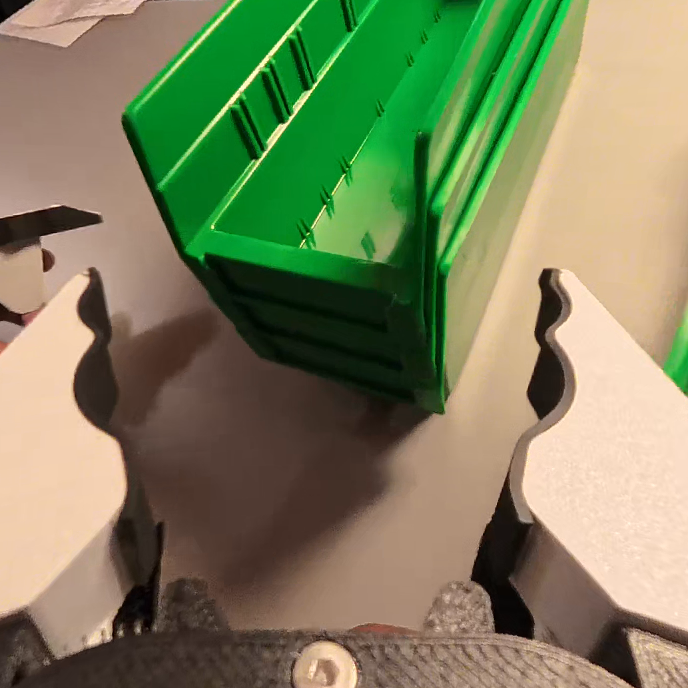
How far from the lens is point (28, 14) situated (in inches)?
27.77

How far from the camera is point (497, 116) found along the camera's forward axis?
0.17 m

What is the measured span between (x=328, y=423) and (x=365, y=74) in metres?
0.18

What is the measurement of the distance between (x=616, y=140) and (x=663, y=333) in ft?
0.44

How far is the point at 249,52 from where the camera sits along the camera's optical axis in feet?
0.66

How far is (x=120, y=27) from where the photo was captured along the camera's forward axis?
59.9 cm

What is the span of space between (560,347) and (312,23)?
0.644 ft

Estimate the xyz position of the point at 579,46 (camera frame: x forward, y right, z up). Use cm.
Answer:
(33.0, 14.7, 18.9)

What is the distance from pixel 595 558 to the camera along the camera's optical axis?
6.9 cm

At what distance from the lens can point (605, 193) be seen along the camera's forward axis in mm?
293

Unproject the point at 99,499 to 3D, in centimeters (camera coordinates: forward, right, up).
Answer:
(7.1, -3.2, -2.0)

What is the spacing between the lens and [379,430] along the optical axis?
25.5cm

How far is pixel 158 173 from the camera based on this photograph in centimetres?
17.8

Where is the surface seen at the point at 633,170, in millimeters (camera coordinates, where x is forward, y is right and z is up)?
(295, 159, 97)

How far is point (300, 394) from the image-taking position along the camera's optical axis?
0.28m
